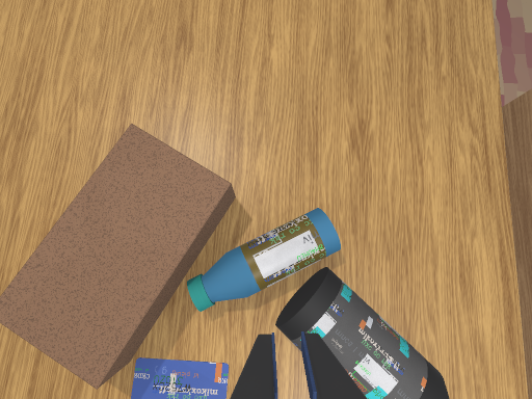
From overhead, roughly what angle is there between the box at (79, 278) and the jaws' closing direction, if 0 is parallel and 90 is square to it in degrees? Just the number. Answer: 57
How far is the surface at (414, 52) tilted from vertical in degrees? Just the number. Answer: 90
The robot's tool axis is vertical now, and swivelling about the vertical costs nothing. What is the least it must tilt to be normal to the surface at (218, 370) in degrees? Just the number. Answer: 0
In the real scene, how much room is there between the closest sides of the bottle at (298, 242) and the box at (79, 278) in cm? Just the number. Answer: 0.8
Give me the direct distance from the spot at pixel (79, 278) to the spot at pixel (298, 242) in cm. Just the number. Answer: 17.7
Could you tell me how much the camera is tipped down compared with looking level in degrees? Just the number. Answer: 79
